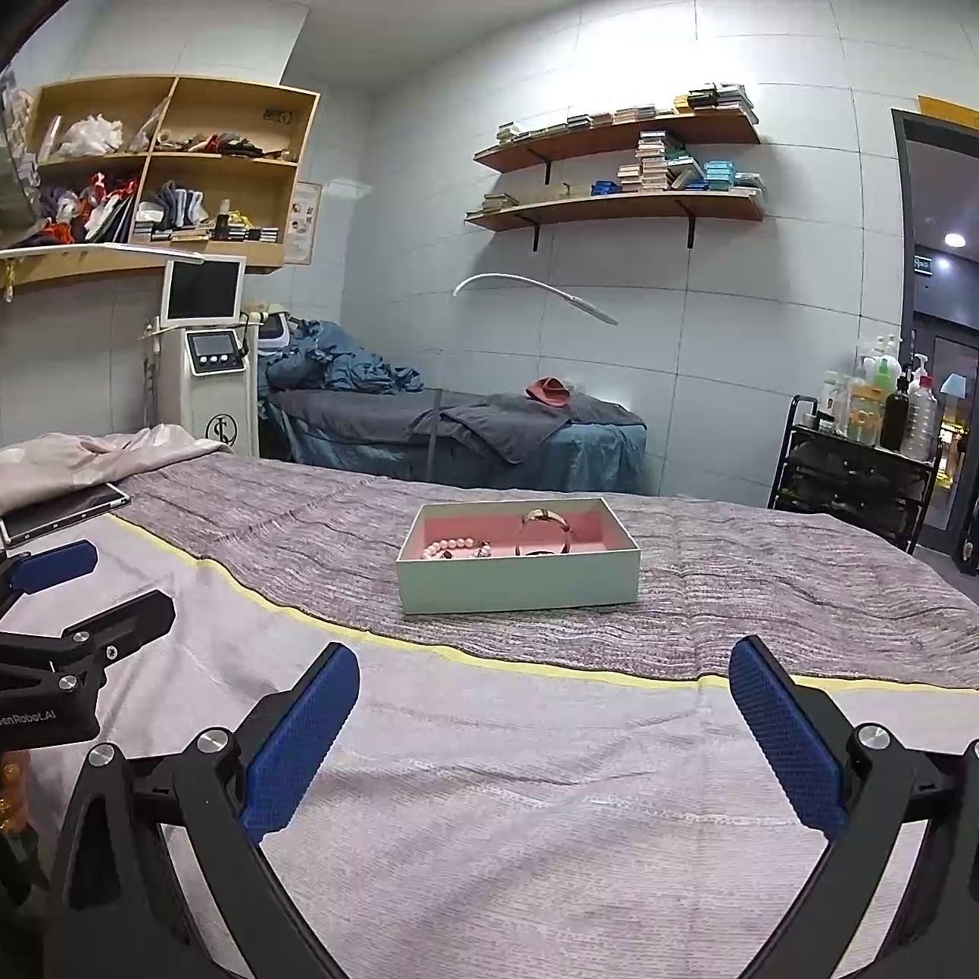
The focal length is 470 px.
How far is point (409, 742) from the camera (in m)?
0.222
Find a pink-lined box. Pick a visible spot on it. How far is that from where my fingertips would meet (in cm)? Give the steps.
Where the fingertips would meet: at (549, 638), depth ≈ 12.9 cm
Pink-lined box: at (598, 572), depth ≈ 37.4 cm
Forward = object depth − fingertip depth = 37.4 − 12.9 = 24.5 cm
Right of the fingertips ≈ 4.2 cm
Down from the fingertips ≈ 1.4 cm
Straight-line distance = √(forward² + right² + down²) = √(24.5² + 4.2² + 1.4²) = 24.9 cm
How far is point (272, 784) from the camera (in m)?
0.063
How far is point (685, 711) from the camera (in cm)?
24.8
